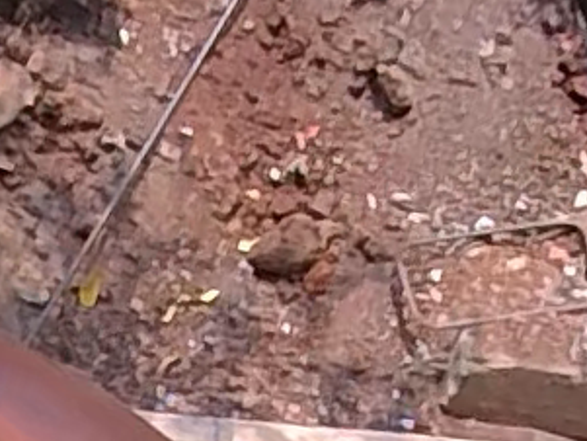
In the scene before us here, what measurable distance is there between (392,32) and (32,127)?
464 mm

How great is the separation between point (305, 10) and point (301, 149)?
0.184 meters

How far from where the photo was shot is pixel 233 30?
4.773ft

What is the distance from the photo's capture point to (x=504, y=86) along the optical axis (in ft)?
4.845

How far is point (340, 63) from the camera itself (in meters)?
1.480

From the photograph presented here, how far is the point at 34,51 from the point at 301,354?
0.471m

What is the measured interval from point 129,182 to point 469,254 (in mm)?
416

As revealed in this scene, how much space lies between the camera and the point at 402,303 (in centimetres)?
134.5

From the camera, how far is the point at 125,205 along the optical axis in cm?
137.1

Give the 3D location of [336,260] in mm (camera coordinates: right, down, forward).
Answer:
(52, 48, 1378)

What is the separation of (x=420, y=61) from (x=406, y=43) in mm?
29

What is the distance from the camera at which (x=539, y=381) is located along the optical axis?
1311 millimetres

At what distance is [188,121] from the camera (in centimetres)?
141.8

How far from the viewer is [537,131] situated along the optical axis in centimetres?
146.9

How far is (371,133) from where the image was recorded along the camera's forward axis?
145.6cm

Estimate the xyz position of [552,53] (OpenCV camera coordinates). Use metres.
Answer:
(0.336, -0.215, 1.496)

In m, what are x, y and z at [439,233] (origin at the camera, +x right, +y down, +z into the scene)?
(0.178, 0.016, 1.397)

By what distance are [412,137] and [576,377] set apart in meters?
0.363
